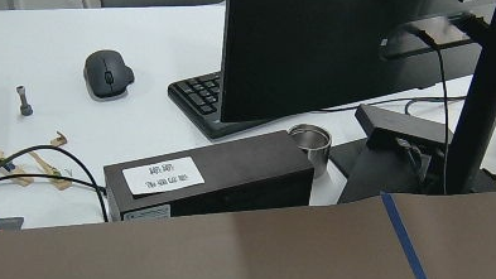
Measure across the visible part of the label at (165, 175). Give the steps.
Actual span ≈ 7.8 cm
Edge pixels: (128, 184), (197, 169)
Apparent span = √((197 − 128)² + (184 − 169)²) = 71 px
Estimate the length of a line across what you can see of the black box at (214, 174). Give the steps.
Actual span ≈ 23.2 cm
Edge pixels: (106, 185), (312, 166)
Apparent span = √((312 − 106)² + (185 − 166)²) = 207 px
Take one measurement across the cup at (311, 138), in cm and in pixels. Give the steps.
Actual span ≈ 6.0 cm
Edge pixels: (303, 123), (326, 162)
Apparent span = √((326 − 303)² + (162 − 123)²) = 45 px
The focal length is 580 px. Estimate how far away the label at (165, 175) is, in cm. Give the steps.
Depth = focal length × actual span / apparent span = 580 × 7.8 / 71 = 63.7 cm
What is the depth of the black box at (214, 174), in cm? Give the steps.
Depth = focal length × actual span / apparent span = 580 × 23.2 / 207 = 65.0 cm
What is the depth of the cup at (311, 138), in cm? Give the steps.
Depth = focal length × actual span / apparent span = 580 × 6.0 / 45 = 77.3 cm
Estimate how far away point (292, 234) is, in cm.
53.8
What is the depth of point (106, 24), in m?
1.047
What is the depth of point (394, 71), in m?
0.650
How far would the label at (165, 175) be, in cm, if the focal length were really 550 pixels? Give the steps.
Depth = focal length × actual span / apparent span = 550 × 7.8 / 71 = 60.4 cm
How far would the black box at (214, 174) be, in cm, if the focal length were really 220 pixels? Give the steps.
Depth = focal length × actual span / apparent span = 220 × 23.2 / 207 = 24.7 cm
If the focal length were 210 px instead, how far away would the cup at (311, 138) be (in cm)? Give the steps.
Depth = focal length × actual span / apparent span = 210 × 6.0 / 45 = 28.0 cm
